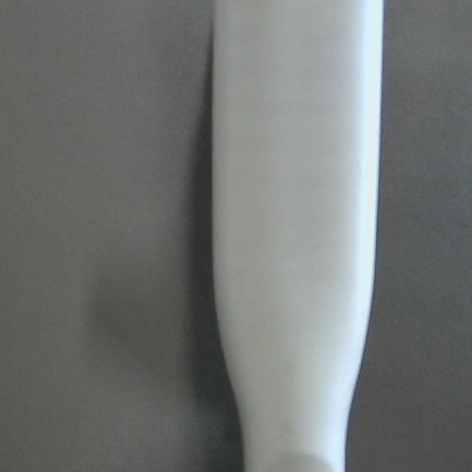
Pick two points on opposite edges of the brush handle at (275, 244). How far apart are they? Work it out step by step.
Actual size: about 4.7 cm
Edges: (215, 243), (374, 247)
Size in the image = sqrt((374 - 215)^2 + (247 - 243)^2) = 159 px
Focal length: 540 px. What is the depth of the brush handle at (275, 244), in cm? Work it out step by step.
Distance from the camera = focal length * actual size / size in the image = 540 * 4.7 / 159 = 16.0 cm
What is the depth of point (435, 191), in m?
0.21
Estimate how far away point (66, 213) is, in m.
0.21
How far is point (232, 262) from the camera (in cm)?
15.7
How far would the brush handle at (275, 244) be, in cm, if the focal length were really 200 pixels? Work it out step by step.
Distance from the camera = focal length * actual size / size in the image = 200 * 4.7 / 159 = 5.9 cm
